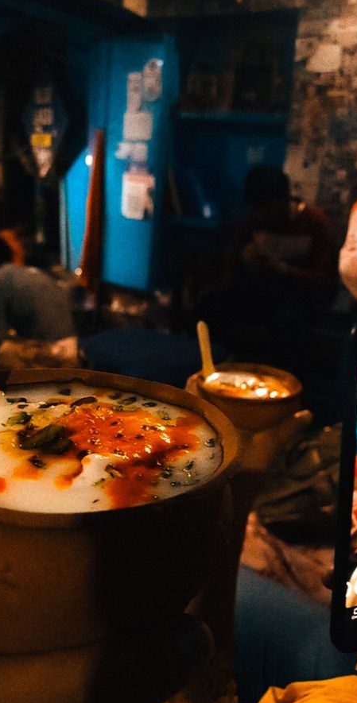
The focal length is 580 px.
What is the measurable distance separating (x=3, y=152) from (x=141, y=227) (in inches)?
47.7

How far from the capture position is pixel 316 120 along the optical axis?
12.1 ft

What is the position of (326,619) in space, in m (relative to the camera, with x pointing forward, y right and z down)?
(1.47, 0.37, 0.68)

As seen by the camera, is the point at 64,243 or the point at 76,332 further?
the point at 64,243

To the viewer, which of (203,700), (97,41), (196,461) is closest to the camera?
(196,461)

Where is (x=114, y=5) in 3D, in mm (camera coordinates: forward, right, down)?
(2852, -317, -1709)

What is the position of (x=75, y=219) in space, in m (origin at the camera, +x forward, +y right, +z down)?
(2.96, -0.53, -0.67)

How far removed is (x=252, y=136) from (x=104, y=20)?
4.90 ft

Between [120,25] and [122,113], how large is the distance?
584mm

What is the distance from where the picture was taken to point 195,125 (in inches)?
172

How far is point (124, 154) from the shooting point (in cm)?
410

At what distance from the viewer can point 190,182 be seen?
4.44 metres

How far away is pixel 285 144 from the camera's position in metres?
3.95

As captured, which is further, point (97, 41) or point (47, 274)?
point (97, 41)

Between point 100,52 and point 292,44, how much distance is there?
1302 millimetres

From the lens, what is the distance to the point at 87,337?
1659 millimetres

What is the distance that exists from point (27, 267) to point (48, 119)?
1.50m

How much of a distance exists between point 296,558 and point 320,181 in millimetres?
2542

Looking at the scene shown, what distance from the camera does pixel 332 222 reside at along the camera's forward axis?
3627mm

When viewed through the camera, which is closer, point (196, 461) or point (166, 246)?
point (196, 461)

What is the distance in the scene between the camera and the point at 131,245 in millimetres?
4245

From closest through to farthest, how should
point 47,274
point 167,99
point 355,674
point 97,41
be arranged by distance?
point 355,674 < point 47,274 < point 97,41 < point 167,99

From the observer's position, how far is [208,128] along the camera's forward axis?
436 centimetres
